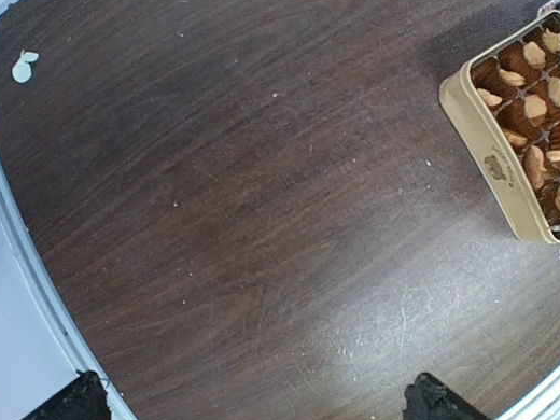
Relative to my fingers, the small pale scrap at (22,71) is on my left.
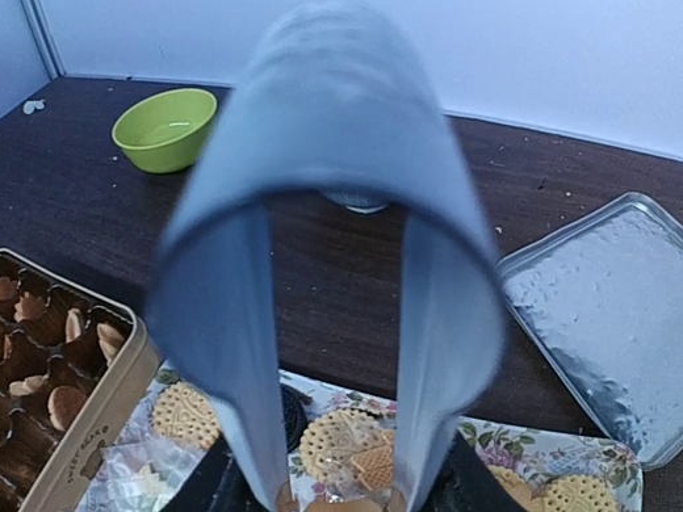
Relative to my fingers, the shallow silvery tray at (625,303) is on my right.
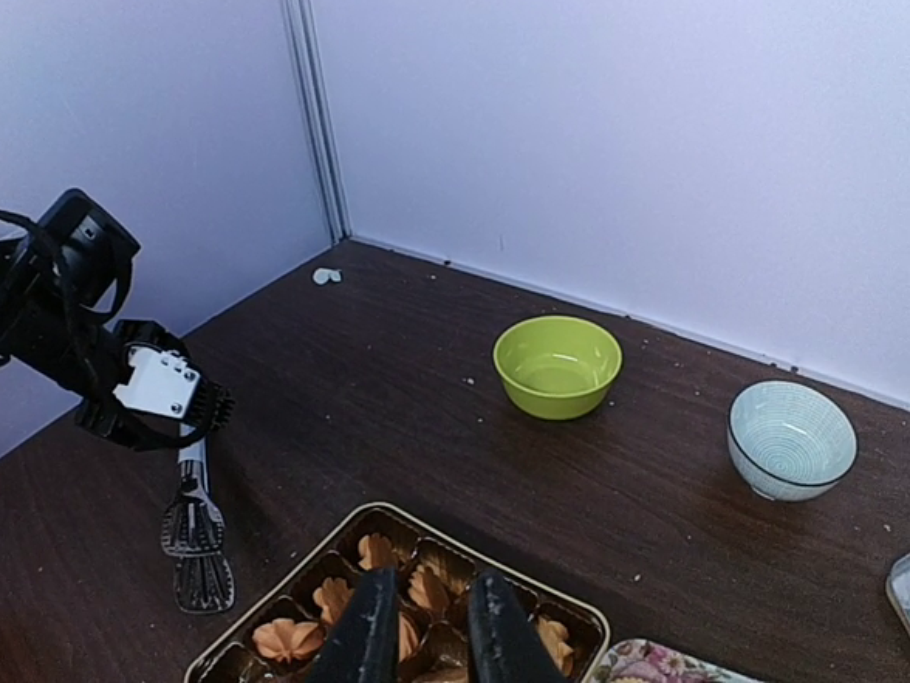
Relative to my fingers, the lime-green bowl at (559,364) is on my right.
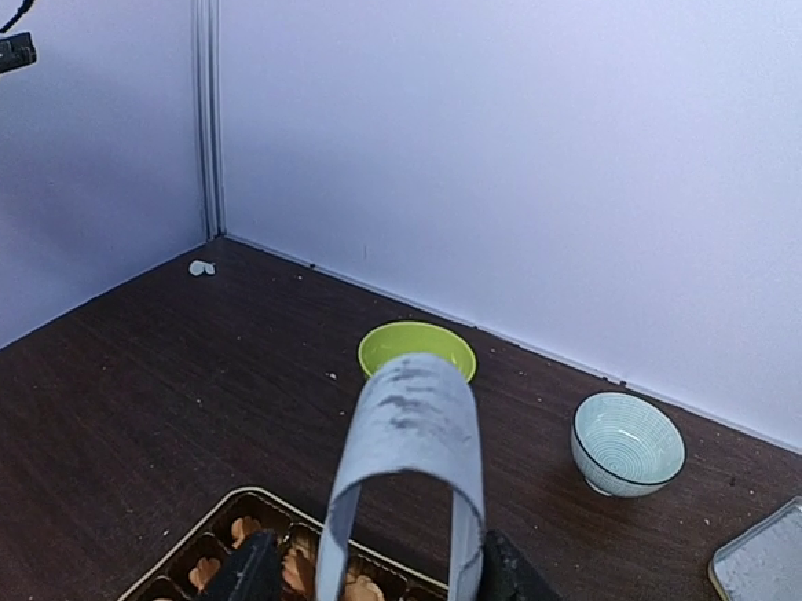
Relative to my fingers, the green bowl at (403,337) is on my right.
